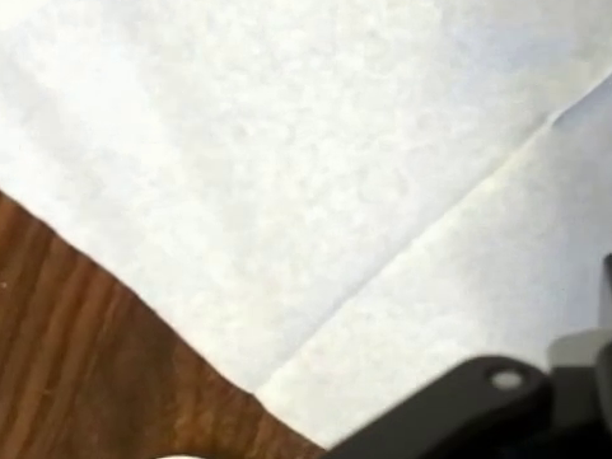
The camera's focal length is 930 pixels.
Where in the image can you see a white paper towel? <285, 24>
